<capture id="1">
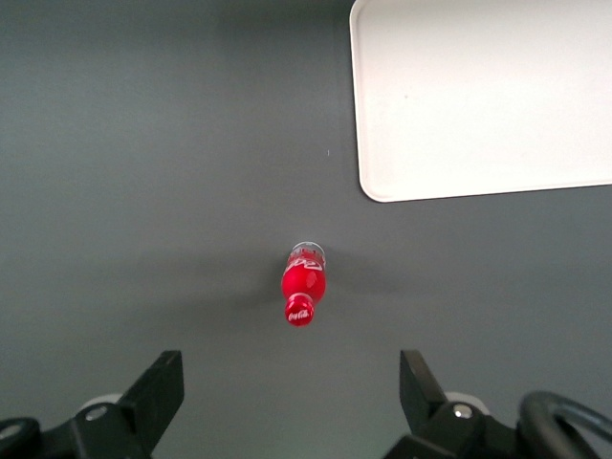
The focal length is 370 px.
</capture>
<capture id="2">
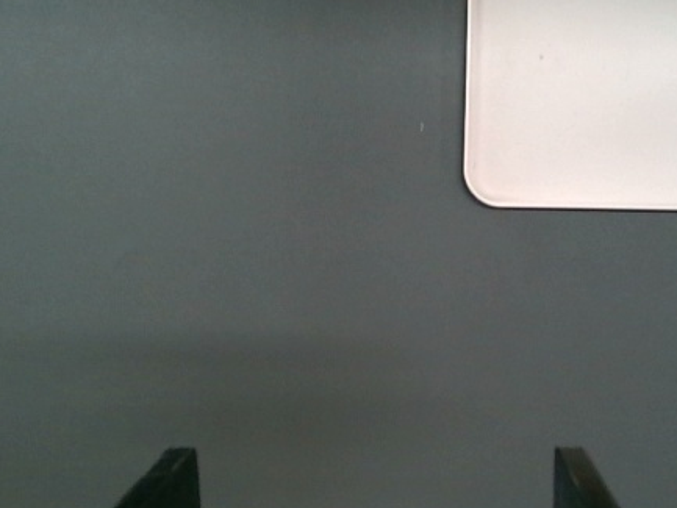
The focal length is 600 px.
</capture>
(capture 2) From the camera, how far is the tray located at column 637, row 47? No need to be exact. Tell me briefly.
Estimated at 52 cm.
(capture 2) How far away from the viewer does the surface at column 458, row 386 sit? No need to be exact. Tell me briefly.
Roughly 58 cm.
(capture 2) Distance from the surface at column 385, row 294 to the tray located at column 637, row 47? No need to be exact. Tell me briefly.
33 cm
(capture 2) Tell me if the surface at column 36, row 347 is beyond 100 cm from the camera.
no
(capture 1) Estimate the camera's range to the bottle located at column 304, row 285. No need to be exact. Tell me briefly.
Looks like 40 cm.
